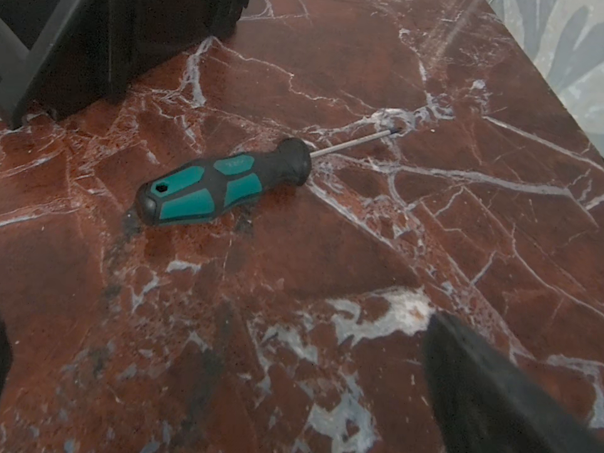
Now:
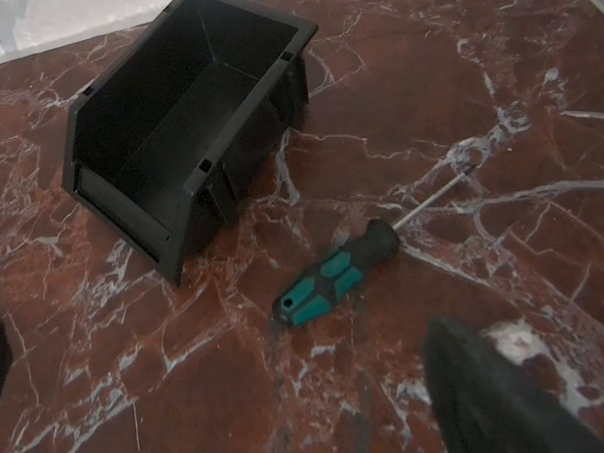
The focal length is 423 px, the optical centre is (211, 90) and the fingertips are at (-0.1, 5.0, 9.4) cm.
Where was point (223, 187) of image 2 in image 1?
[125, 29]
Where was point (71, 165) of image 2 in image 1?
out of view
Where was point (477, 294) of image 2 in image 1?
[378, 251]
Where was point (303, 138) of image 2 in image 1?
[225, 51]
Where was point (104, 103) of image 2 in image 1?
out of view
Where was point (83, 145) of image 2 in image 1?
out of view
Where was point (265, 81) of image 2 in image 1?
out of view
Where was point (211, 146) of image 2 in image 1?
out of view
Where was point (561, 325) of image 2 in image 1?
[459, 305]
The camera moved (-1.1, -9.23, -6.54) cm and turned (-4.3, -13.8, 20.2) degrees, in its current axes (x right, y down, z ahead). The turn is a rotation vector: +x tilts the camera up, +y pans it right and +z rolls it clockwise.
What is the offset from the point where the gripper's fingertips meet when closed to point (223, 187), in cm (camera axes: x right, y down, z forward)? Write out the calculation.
In image 1: (125, 29)
Lens distortion: small
Corrected for the turn = (125, 29) rotated by (4.3, 13.8, -20.2) degrees = (205, 14)
Shift in y = 14 − 187 = -173 px
Pixels from centre = 14 − 90 = -76 px
Depth = (focal length × move down − pixels from centre × move ahead) / shift = (423 × (-9.23) − (-76) × (-6.54)) / (-173) = (-3904.29 − 497.04) / (-173) = -4401.33 / (-173) = 25.4 cm
Right of the camera ≈ 0.7 cm
Down from the camera ≈ 5.4 cm
Offset = (right, down, depth) − fingertips = (0.7, 5.4, 25.4) − (-0.1, 5.0, 9.4) = (0.8, 0.4, 16.0) cm
If I closed now, would that point be between the fingertips? no
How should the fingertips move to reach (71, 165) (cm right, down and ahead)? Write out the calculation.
In image 1: out of view, so can't triangulate
Depth by eye ≈ 30.9 cm
Right of the camera ≈ -10.2 cm
Down from the camera ≈ 5.1 cm
Offset = (right, down, depth) − fingertips = (-10.2, 5.1, 30.9) − (-0.1, 5.0, 9.4) = (-10.1, 0.1, 21.5) cm
If I closed now, would that point be between the fingertips? no
